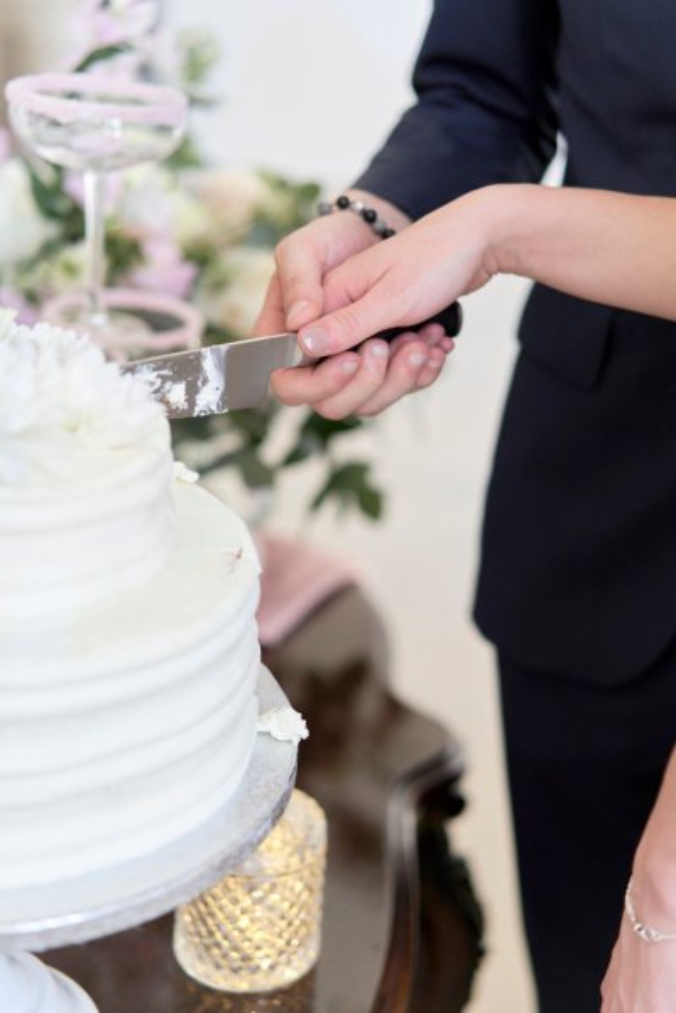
estimated depth of the black beaded bracelet at (360, 211)	181 centimetres
distance from camera to the cake knife at (237, 370)	160 centimetres
distance from the black beaded bracelet at (360, 211) to the cake knife at (237, 370)	26 centimetres
